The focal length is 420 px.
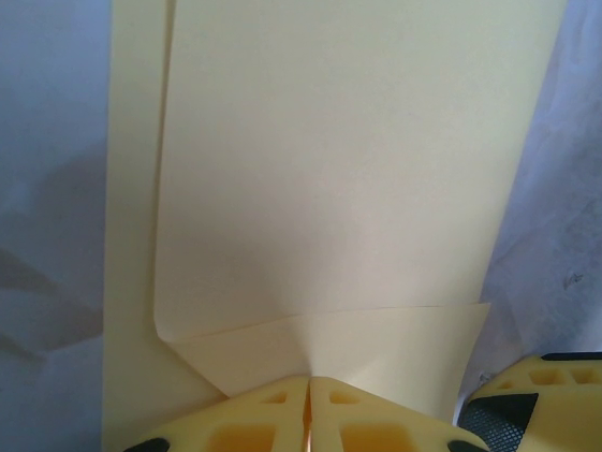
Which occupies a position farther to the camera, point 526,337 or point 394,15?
point 526,337

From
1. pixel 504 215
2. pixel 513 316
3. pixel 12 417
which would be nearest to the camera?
pixel 12 417

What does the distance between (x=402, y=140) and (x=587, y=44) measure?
2.80 inches

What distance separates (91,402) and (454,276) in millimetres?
89

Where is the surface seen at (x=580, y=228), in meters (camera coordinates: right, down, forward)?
(0.098, 0.001, 0.147)

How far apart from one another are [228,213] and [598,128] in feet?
0.415

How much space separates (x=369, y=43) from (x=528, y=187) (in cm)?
7.2

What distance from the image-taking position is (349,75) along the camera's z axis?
2.97 inches

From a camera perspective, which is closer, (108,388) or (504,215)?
(108,388)

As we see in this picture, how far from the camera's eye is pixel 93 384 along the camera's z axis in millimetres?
65

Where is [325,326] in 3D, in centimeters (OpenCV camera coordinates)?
(0.5, 2.2, 9.0)

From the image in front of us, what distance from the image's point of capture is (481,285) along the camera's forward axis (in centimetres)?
12.1

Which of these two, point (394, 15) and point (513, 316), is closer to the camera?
point (394, 15)

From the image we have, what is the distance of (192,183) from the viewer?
65 millimetres

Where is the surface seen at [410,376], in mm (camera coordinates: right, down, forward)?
(30, 41, 114)

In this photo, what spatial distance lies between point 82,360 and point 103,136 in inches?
1.33

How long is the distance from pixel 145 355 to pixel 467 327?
9.3 cm

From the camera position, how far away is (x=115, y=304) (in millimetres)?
64

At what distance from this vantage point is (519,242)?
12.6 centimetres

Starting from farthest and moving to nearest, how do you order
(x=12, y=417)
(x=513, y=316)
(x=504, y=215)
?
(x=513, y=316)
(x=504, y=215)
(x=12, y=417)

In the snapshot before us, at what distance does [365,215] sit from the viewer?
87 millimetres

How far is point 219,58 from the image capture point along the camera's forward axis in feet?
0.204

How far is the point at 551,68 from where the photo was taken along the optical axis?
109 millimetres
